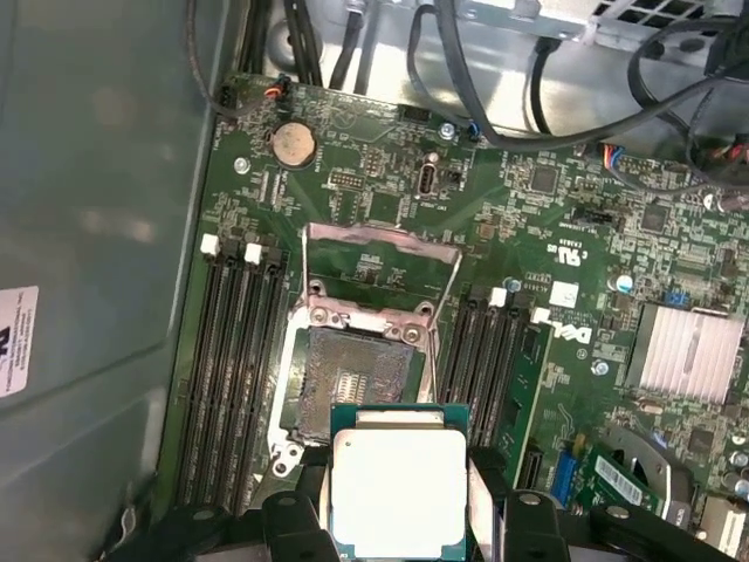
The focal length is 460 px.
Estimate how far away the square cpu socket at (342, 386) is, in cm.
23.2
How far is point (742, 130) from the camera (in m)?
0.235
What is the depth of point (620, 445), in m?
0.199
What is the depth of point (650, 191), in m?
0.214
